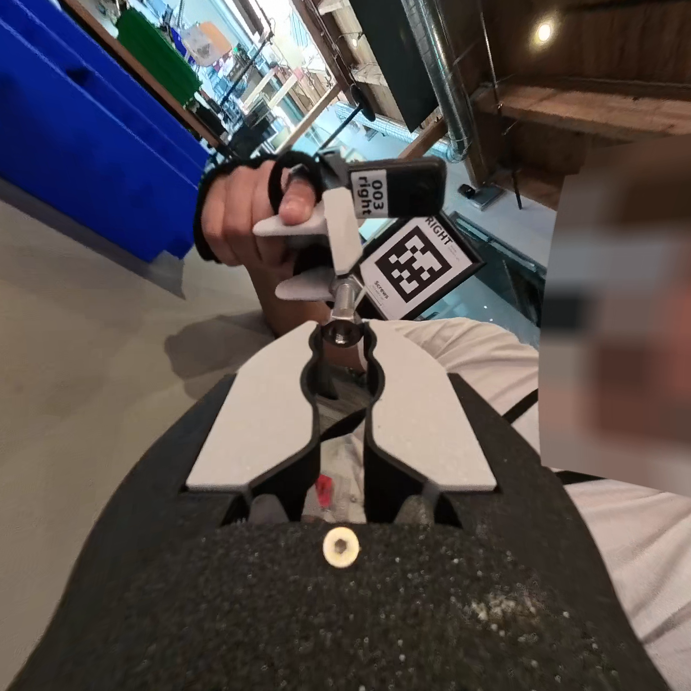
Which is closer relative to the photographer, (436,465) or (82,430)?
(436,465)

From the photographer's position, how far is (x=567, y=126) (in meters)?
2.708

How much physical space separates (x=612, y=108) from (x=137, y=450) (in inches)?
151.93

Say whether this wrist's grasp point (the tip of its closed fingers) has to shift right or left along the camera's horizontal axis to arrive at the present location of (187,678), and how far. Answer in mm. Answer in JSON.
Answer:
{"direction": "left", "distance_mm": 19}

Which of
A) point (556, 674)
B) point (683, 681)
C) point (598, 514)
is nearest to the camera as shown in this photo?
point (556, 674)

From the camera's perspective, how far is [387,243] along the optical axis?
0.814 metres

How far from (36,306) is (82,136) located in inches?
5.63

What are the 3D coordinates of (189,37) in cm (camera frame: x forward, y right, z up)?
(182.7, -98.6, 193.9)

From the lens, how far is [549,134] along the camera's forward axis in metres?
3.379

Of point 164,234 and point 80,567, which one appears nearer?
point 80,567

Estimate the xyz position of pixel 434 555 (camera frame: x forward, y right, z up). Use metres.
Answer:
(0.048, 0.015, -0.035)

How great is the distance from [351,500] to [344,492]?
0.051 ft

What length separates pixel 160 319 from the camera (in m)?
0.275

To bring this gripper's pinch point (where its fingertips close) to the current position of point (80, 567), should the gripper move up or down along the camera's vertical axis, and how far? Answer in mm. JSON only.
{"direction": "down", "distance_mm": 48}

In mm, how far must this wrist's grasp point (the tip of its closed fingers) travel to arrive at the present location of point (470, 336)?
398

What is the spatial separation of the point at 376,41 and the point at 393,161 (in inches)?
170.82

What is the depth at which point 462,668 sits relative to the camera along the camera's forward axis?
1.48 inches

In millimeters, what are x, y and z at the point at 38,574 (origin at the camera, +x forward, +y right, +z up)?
(121, -128, -95)

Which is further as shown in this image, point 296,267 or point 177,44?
point 177,44

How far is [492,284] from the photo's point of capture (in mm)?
4357

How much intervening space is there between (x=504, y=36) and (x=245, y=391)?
466.3 centimetres

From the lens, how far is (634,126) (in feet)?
7.428

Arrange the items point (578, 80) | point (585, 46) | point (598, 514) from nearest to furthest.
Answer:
point (598, 514) → point (585, 46) → point (578, 80)

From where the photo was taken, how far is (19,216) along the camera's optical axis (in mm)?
227

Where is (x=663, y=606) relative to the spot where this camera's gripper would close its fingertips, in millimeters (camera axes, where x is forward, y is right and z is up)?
(112, 281, -239)

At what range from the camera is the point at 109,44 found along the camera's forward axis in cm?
109.6

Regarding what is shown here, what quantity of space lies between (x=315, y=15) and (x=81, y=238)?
7.183 metres
